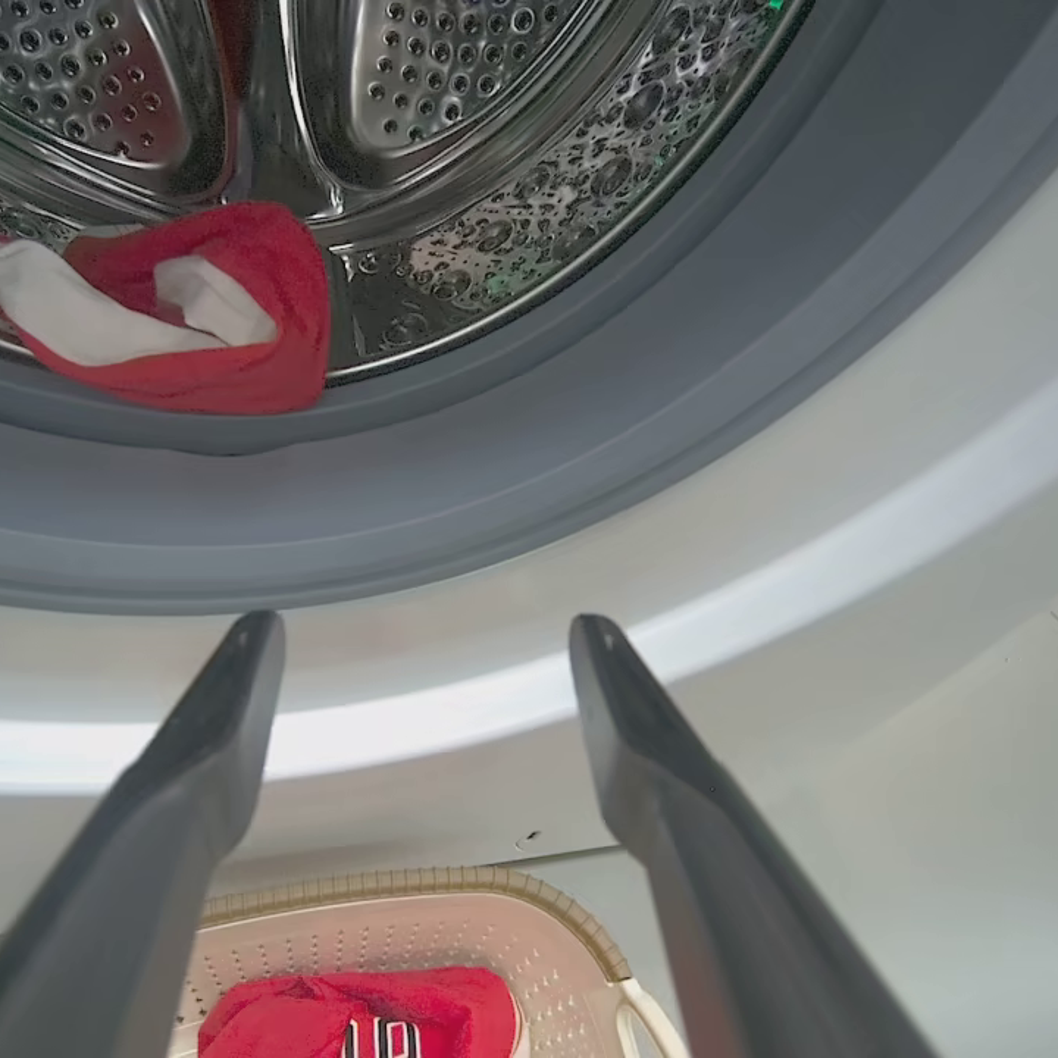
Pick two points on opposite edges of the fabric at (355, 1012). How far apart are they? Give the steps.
Physical size ≈ 14.6 cm
Edge pixels: (212, 1012), (517, 1012)
Size in pixels = 517 - 212 = 305 px
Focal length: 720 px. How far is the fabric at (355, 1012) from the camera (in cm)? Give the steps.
Distance from the camera = focal length · physical size / size in pixels = 720 · 14.6 / 305 = 34.5 cm
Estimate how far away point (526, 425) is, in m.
0.18
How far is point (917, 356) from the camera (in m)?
0.16
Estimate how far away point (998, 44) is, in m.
0.11
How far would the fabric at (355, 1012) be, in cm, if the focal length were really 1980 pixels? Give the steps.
Distance from the camera = focal length · physical size / size in pixels = 1980 · 14.6 / 305 = 94.8 cm
